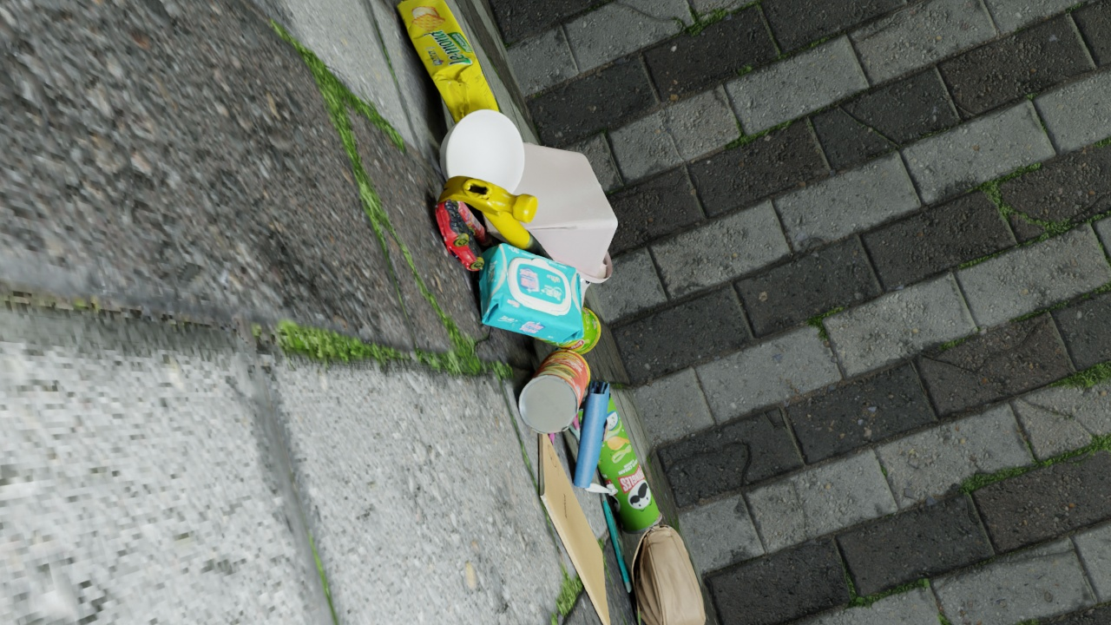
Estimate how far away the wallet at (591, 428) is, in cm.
110.0
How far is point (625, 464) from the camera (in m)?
1.301
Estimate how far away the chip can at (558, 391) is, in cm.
100.1
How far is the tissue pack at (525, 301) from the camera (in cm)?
91.9
